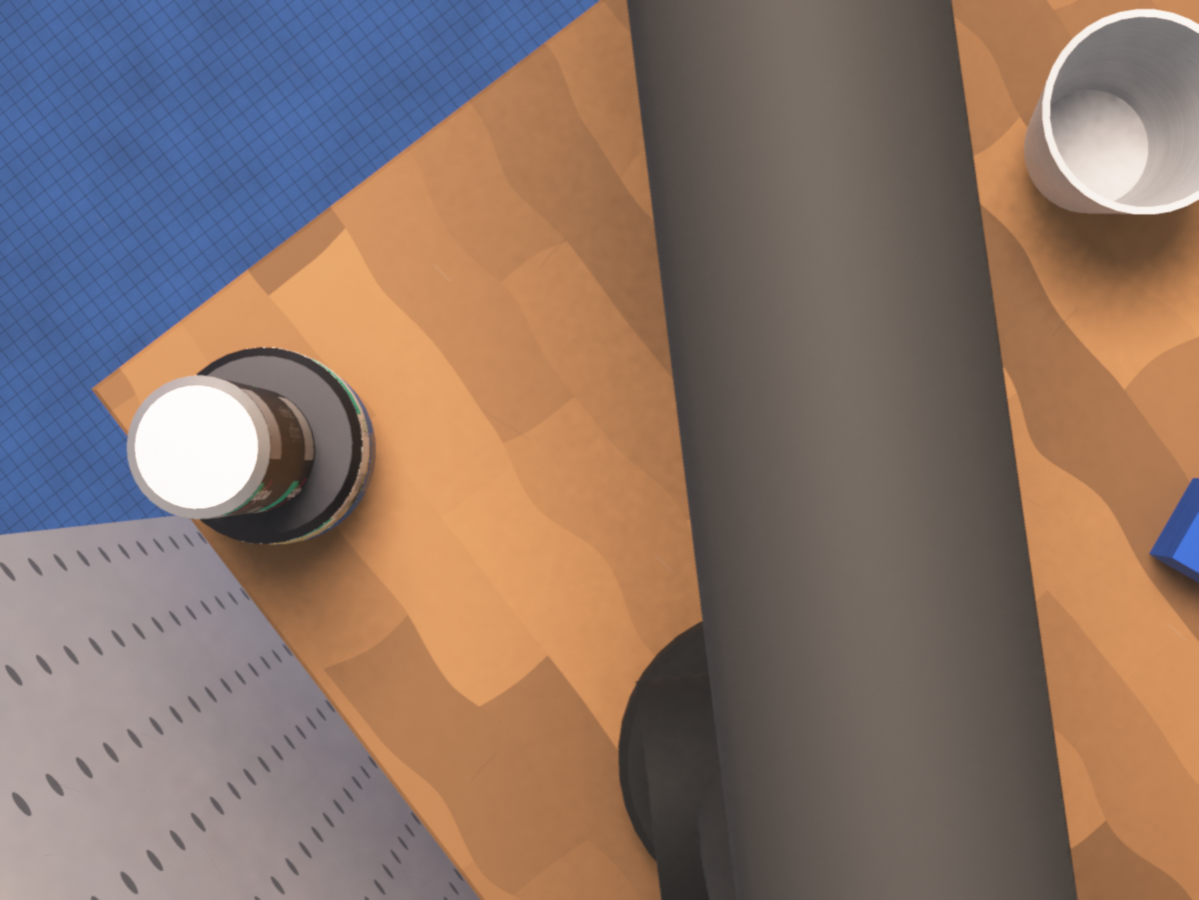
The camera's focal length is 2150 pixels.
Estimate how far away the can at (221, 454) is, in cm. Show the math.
True span ~ 5.0 cm
Edges: (221, 379), (221, 516)
Span in the image = 516 - 379 = 137 px
Distance from the camera = focal length * true span / span in the image = 2150 * 5.0 / 137 = 78.5 cm
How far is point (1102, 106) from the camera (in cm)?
99.1
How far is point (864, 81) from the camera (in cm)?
49.2
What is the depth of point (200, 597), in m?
1.64
